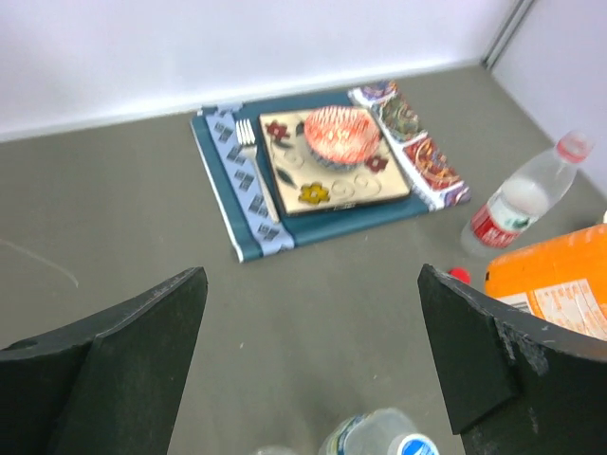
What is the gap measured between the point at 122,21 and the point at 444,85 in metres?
0.612

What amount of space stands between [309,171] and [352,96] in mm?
222

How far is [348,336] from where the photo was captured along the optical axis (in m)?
0.478

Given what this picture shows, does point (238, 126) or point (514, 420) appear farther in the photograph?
point (238, 126)

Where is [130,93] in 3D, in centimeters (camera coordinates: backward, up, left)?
(-61.4, 22.5, 29.7)

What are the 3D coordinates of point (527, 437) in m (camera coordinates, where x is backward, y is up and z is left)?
(-0.074, -0.042, -0.044)

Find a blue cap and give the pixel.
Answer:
(418, 444)

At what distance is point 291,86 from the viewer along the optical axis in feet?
2.378

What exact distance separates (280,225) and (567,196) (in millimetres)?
525

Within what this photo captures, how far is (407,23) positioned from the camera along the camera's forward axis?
2.357 ft

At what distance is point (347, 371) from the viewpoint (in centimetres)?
45.6

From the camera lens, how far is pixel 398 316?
501mm

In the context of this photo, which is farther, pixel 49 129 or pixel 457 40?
pixel 457 40

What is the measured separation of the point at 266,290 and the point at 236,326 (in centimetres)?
6.1

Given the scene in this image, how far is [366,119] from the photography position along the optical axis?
1.963ft

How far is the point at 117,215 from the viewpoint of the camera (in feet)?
1.717

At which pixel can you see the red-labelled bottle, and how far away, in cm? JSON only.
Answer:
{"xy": [516, 204], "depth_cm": 45.6}

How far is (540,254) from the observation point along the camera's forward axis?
0.695ft

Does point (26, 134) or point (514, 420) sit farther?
point (26, 134)
